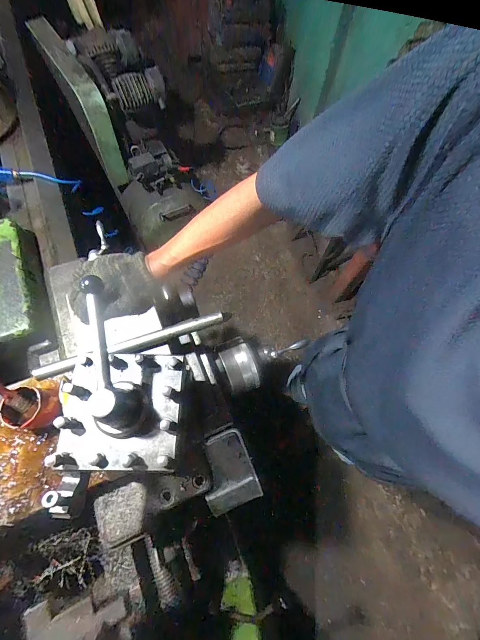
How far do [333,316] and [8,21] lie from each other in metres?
1.707

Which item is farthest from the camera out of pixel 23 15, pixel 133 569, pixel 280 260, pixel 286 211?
pixel 280 260

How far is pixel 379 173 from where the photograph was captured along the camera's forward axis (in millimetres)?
241

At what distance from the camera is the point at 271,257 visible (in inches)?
63.51

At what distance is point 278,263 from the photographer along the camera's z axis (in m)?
1.640

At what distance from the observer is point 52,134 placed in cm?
124.0

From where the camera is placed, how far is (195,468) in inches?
20.98

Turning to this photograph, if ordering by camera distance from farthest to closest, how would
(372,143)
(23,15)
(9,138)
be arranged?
(23,15) > (9,138) > (372,143)

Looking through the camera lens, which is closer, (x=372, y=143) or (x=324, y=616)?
(x=372, y=143)

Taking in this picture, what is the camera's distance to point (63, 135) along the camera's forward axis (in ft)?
4.081

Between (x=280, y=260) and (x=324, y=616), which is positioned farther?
(x=280, y=260)

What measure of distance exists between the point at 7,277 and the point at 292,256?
1.308 m

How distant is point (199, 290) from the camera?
5.104 feet

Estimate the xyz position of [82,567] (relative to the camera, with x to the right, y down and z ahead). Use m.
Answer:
(-0.296, 0.465, 0.548)

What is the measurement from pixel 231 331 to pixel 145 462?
43.92 inches

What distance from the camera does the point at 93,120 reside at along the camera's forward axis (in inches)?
39.23

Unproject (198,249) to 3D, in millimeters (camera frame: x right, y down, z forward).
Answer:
(-62, -106, 440)

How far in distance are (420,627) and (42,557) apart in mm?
1355

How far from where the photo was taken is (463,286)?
0.203m

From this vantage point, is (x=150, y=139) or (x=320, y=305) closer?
(x=150, y=139)

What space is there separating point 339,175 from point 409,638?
160.6cm

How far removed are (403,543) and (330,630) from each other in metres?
0.414

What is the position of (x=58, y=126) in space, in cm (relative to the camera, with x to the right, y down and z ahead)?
(-76.1, -81.0, 122.4)
